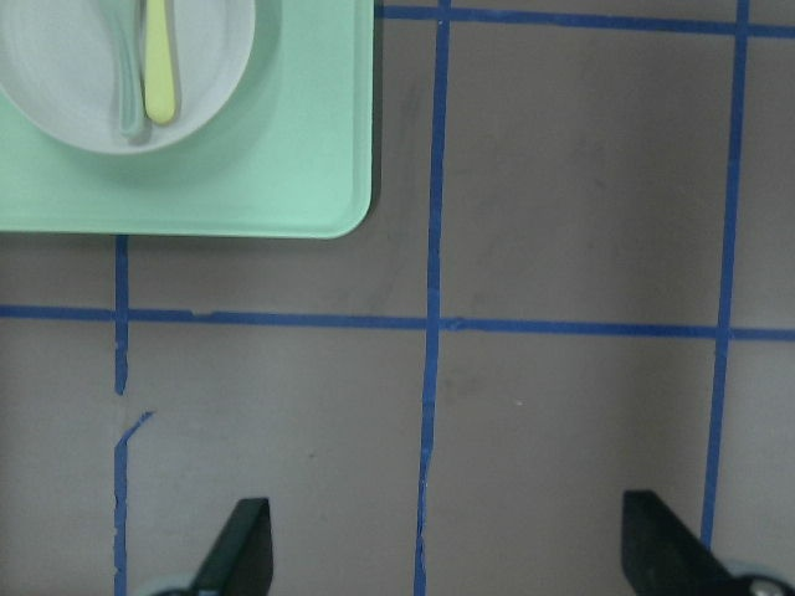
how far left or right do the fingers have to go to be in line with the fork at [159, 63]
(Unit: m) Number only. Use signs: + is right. -0.194
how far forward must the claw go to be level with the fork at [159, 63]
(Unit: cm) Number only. 29.0
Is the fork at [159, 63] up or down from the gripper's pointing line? up
